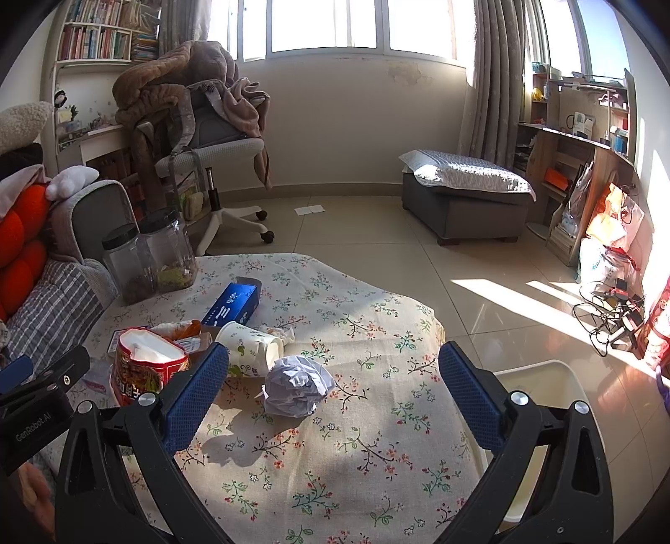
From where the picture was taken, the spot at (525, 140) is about 1.22 meters away.
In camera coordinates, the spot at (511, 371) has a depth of 0.29 meters.
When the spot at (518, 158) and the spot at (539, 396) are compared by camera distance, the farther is the spot at (518, 158).
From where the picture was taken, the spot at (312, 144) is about 1.61 meters away.
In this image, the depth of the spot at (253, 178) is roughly 1.74 meters.
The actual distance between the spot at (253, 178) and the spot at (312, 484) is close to 1.89 meters.
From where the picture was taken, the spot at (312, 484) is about 0.19 meters away.
